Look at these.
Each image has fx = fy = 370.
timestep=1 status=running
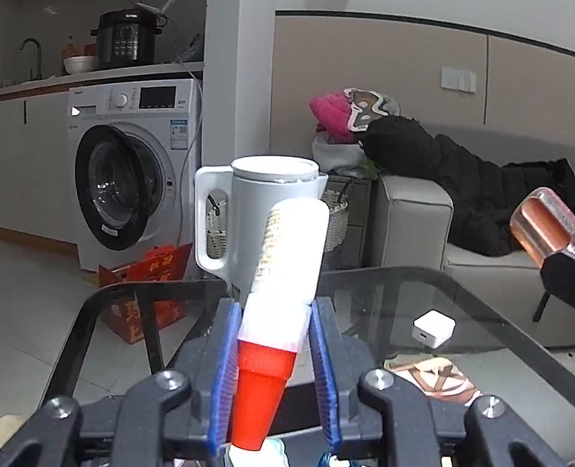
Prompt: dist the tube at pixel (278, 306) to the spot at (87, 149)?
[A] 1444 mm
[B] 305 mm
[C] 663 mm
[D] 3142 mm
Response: A

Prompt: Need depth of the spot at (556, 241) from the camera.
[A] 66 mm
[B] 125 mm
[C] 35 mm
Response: B

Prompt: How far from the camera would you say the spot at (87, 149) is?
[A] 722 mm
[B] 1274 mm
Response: B

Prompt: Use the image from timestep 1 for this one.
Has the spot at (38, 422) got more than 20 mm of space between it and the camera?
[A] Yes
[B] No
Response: A

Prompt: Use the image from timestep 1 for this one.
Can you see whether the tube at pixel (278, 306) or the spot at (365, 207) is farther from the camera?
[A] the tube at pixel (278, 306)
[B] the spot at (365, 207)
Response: B

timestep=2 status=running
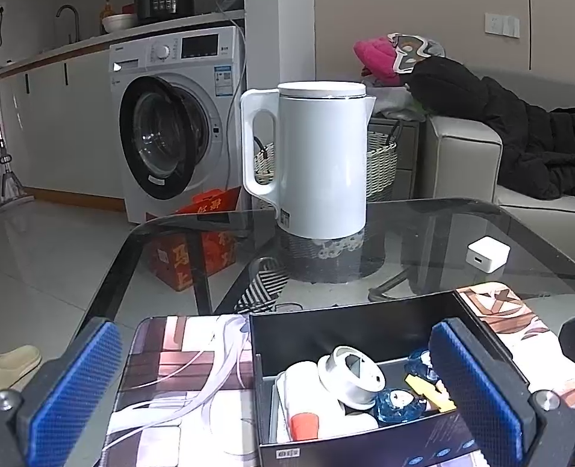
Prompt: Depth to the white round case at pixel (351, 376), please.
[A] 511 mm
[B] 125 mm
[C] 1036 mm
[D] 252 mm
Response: D

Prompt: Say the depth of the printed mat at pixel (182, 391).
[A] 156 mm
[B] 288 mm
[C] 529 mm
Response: B

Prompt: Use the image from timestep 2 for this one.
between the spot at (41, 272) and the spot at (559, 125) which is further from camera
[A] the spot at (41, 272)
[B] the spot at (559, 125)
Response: A

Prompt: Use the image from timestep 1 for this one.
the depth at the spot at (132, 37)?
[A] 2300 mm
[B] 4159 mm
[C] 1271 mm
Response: C

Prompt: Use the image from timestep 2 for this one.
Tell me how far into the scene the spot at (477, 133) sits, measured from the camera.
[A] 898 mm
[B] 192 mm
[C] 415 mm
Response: A

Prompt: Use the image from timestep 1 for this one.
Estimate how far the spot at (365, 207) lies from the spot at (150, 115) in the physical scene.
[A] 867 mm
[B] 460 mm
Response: A

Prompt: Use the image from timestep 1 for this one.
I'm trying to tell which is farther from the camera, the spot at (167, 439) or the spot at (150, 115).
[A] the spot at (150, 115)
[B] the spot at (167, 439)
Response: A

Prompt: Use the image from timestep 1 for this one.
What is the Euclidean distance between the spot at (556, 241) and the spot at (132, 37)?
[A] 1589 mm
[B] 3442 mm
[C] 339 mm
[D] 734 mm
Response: A

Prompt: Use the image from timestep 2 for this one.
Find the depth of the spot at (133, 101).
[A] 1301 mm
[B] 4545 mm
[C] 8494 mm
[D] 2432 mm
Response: A

